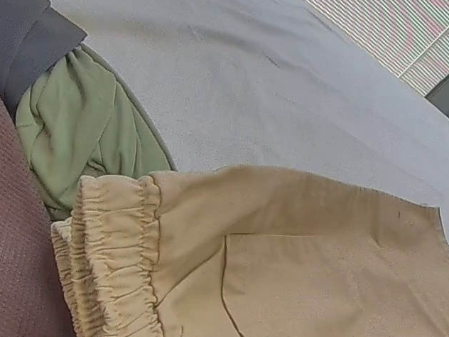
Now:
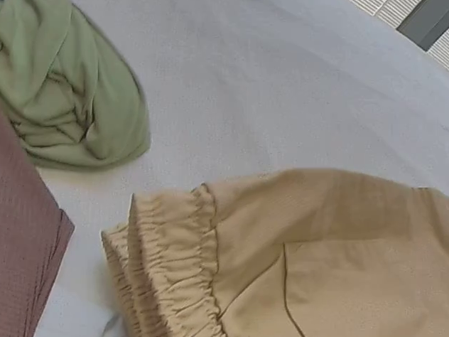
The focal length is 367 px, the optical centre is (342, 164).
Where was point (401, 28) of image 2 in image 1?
[431, 93]
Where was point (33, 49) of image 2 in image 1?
[75, 133]
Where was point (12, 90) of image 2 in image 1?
[50, 175]
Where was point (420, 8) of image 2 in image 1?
out of view
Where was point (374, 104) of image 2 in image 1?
[399, 183]
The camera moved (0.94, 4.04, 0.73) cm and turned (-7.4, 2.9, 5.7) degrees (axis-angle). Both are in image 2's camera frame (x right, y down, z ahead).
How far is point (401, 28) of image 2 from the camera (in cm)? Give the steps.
Same point in image 1: (431, 93)
Lens distortion: too large to triangulate
Estimated depth ≈ 152.7 cm
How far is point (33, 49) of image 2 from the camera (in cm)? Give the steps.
Same point in image 1: (75, 133)
Lens distortion: too large to triangulate
Estimated depth ≈ 16.4 cm
